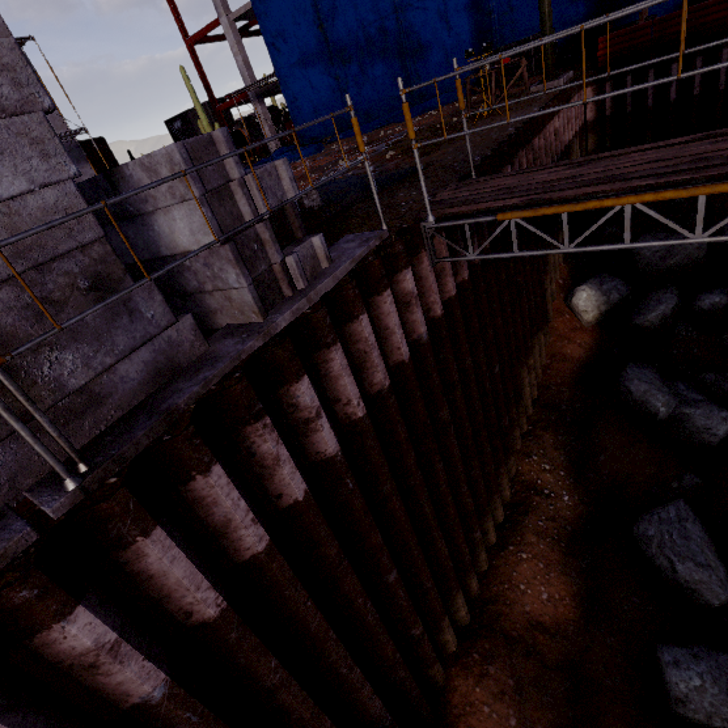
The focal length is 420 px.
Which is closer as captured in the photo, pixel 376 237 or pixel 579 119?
pixel 376 237

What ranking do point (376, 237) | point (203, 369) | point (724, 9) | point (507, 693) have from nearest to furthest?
point (203, 369), point (376, 237), point (507, 693), point (724, 9)

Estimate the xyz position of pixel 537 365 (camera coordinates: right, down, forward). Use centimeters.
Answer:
(408, 3, 991)

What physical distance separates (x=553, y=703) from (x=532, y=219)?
850 cm

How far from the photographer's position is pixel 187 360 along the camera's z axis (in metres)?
3.37

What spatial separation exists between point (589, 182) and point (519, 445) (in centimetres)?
617

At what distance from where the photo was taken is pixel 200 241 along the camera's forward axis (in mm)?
3349

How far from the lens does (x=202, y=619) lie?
292 cm

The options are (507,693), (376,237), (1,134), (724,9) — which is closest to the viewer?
(1,134)

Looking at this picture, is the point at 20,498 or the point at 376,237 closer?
the point at 20,498

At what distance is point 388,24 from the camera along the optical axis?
18711 millimetres

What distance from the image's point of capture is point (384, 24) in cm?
1878

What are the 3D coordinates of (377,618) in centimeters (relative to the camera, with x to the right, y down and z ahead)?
(15, 281, 472)

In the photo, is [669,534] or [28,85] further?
[669,534]

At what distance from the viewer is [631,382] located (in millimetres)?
8498

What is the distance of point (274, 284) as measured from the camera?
3832 mm

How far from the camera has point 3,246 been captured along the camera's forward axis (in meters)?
2.15

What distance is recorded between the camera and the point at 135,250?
3776 mm

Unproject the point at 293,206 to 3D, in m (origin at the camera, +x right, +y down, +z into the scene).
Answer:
(-0.70, -1.59, 4.16)

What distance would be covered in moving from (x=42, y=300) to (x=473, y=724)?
748 cm

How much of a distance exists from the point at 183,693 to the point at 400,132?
1525cm

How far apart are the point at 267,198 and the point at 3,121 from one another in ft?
6.10

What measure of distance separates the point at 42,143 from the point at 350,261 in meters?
2.58
